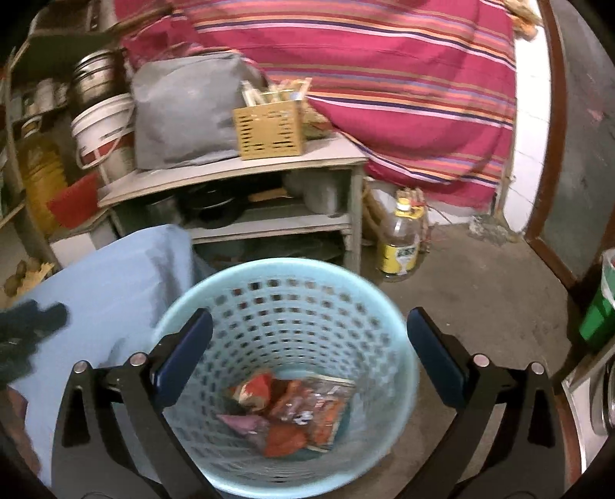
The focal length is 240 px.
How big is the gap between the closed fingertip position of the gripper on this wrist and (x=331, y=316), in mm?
179

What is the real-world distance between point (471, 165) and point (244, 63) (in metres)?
1.067

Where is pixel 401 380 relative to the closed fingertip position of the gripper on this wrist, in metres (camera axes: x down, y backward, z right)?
(0.076, -0.033, 0.077)

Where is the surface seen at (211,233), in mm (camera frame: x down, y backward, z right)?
(-32, -672, -287)

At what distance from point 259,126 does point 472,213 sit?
1265 millimetres

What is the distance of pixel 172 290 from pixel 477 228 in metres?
1.456

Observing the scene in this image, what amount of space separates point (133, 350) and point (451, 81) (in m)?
1.250

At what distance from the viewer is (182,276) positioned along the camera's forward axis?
350 millimetres

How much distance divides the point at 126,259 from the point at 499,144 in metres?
1.537

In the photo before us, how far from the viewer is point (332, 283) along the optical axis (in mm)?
272

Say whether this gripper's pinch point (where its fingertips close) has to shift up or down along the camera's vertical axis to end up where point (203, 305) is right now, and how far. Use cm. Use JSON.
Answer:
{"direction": "down", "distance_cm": 3.6}

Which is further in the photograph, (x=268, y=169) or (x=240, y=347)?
(x=268, y=169)

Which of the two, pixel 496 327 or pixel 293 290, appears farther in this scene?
pixel 496 327

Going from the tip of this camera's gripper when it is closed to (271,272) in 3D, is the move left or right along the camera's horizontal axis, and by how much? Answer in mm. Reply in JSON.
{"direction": "left", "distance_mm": 45}

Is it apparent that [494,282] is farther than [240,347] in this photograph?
Yes

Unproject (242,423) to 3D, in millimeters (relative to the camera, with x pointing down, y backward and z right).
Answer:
(234, -238, -85)

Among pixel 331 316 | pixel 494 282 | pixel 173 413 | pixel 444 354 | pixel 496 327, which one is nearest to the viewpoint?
pixel 444 354

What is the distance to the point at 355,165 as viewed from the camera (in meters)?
0.511

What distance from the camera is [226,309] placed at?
284 millimetres

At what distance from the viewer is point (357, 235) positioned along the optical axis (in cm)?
62.9

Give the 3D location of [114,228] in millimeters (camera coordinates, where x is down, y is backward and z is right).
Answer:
(-55, -603, -647)

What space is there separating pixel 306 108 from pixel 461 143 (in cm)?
76.4

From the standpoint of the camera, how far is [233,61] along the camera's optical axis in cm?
44.8

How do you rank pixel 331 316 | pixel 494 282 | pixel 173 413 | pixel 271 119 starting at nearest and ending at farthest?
pixel 173 413 < pixel 331 316 < pixel 271 119 < pixel 494 282

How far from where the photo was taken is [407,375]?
0.510 feet

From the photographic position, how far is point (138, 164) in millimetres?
689

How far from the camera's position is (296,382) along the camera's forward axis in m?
0.305
